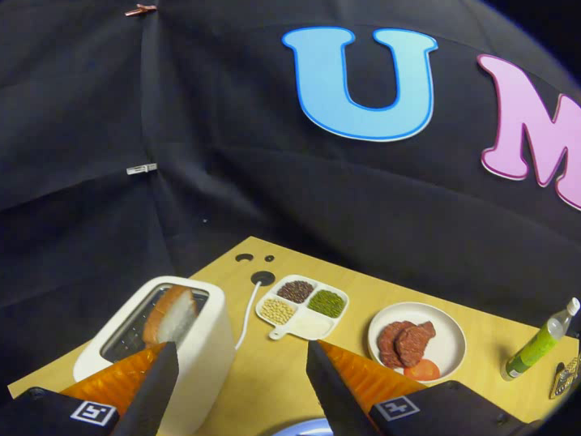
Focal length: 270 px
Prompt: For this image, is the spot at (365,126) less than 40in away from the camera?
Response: yes

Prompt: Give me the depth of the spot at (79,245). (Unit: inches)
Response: 24.0

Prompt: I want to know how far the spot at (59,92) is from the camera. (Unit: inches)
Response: 17.3

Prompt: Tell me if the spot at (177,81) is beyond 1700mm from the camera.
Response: no

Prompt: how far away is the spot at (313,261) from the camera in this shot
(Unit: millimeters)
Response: 651

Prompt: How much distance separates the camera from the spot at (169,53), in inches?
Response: 24.6

